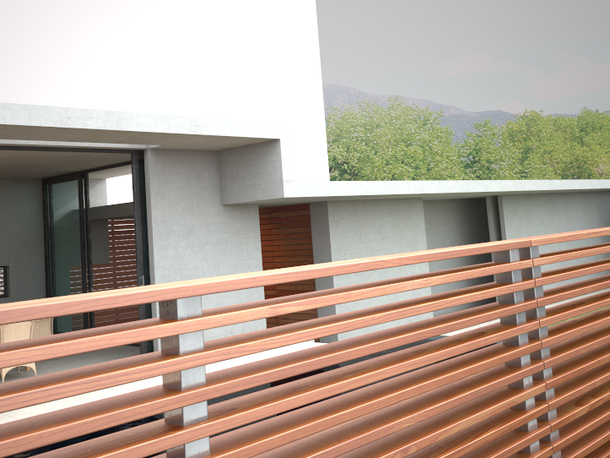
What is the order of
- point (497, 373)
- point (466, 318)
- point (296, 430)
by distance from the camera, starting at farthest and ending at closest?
point (497, 373)
point (466, 318)
point (296, 430)

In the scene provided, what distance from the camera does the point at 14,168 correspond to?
13049mm

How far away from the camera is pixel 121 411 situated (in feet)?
5.67

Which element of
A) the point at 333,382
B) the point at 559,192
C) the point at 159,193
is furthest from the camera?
the point at 559,192

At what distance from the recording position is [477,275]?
2.91m

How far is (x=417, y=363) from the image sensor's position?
8.46 ft

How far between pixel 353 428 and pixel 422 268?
14.7 m

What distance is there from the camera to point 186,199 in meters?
12.1

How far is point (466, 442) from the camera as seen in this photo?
110 inches

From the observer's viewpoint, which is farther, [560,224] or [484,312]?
[560,224]

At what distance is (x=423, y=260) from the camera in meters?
2.65

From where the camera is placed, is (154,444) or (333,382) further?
(333,382)

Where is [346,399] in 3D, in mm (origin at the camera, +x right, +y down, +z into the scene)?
(130, 534, 2447)

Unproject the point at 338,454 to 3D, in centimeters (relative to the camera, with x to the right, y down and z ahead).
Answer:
(10, 65, 226)

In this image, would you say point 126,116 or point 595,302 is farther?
point 126,116

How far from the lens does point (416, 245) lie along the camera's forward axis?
16753 millimetres

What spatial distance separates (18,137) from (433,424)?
8.03 m

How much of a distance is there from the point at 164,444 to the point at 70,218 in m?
13.6

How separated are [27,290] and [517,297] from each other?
13.6 meters

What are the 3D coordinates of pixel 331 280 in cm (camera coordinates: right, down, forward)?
(52, 99, 1465)

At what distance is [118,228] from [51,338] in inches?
628

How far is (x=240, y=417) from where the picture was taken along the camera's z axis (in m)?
1.99

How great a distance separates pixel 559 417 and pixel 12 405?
253 cm
